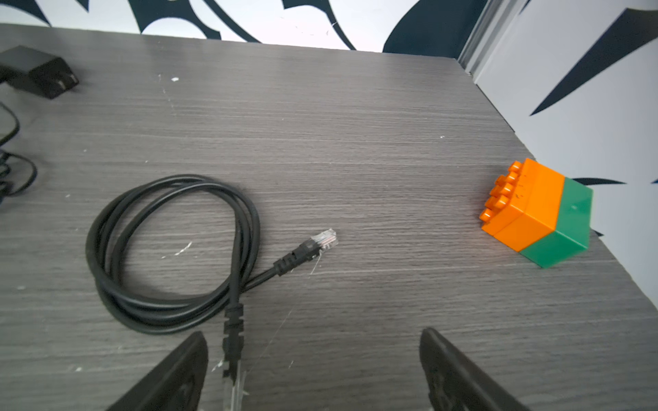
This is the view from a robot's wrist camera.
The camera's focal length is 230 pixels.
**Am I supposed to move up or down in my camera frame to point at the black plug at pixel [46, 72]? Reply in plain English.**
Shift up.

**Robot, how far forward along the tool axis is the black plug at pixel [46, 72] from your fingertips? Reply in plain English.**
Approx. 19.6 cm.

**Is the gripper currently to the right of the black plug at pixel [46, 72], so that it must move left?**
yes

